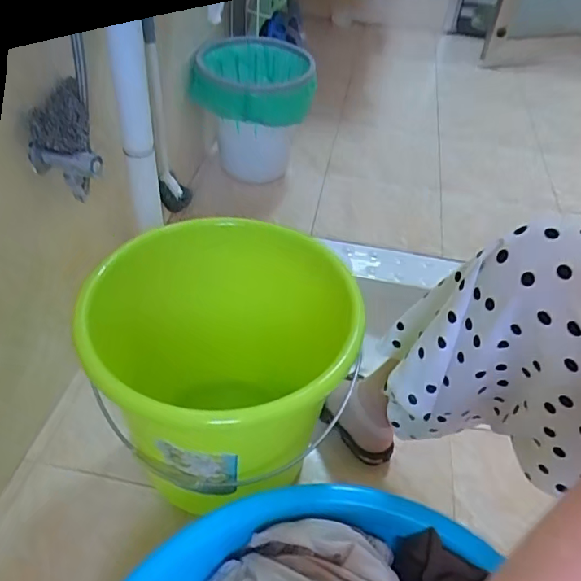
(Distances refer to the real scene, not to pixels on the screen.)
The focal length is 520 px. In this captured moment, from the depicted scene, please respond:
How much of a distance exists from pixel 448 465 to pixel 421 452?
1.67 inches

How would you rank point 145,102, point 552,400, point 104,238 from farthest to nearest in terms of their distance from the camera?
point 104,238 → point 145,102 → point 552,400

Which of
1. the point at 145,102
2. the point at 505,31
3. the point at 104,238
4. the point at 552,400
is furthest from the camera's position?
the point at 505,31

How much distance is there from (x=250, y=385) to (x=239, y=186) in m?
0.59

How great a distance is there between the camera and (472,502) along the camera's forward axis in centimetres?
74.2

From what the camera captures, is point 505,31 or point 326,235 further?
point 505,31

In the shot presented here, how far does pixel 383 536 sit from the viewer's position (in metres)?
0.57

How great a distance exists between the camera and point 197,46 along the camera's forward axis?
104.8 cm

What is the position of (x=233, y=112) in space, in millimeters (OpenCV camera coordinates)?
(-130, -402, 1168)

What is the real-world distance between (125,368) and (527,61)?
6.872ft

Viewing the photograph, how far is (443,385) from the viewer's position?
548 mm

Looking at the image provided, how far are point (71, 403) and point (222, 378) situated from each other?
23.5cm

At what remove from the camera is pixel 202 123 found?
1222 mm

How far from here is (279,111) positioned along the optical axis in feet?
3.79

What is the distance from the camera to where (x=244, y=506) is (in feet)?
1.83

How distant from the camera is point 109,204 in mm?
849

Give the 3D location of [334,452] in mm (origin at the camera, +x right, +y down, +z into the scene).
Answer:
(66, 240, 768)

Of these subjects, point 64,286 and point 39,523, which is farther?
point 64,286

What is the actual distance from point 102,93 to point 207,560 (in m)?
0.62

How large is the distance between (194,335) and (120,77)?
14.64 inches

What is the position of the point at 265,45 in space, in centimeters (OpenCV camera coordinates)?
(-5.8, -57.7, 121.6)

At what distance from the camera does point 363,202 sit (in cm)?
141.9

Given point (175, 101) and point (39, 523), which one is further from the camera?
point (175, 101)
